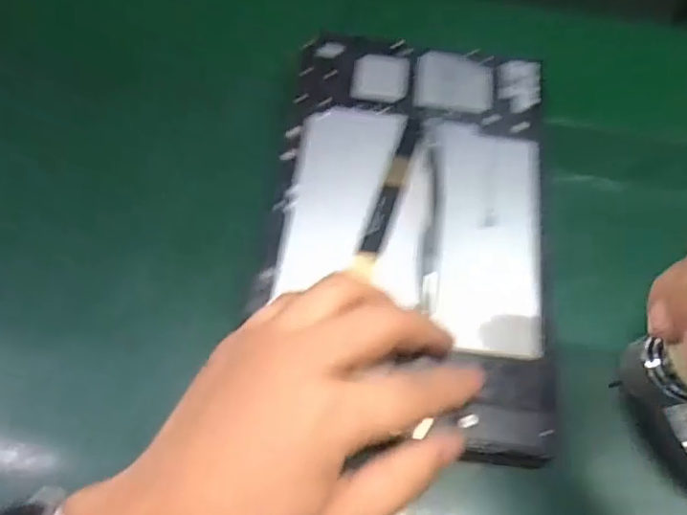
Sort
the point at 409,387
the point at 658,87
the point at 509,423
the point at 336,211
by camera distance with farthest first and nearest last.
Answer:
the point at 658,87, the point at 336,211, the point at 509,423, the point at 409,387

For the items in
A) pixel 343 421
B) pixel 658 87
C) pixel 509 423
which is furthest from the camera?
pixel 658 87

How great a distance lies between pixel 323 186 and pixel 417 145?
61mm

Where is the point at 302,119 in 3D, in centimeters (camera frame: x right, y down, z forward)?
(-2.4, -8.0, 34.1)

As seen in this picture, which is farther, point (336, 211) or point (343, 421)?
point (336, 211)

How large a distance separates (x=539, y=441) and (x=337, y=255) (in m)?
0.131

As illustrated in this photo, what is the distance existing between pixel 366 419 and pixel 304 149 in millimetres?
174

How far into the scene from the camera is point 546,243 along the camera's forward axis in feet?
1.122

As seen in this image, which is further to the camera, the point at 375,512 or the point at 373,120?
the point at 373,120

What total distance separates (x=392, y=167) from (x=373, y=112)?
4.1 cm

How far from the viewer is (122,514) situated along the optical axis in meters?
0.203

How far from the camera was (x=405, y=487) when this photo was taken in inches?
9.15

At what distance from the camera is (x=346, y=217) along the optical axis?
0.313 metres

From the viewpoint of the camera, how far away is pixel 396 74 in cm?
35.8

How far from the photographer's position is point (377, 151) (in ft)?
1.092

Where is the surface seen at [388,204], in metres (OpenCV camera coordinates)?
(0.025, -0.029, 0.319)

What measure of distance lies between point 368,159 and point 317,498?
0.190 m

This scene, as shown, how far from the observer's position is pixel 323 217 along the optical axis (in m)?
0.313

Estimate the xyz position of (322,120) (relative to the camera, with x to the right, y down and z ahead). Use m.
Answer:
(-0.012, -0.080, 0.341)

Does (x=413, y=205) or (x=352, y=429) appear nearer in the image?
(x=352, y=429)

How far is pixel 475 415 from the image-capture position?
26.9cm

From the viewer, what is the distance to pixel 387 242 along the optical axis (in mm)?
310
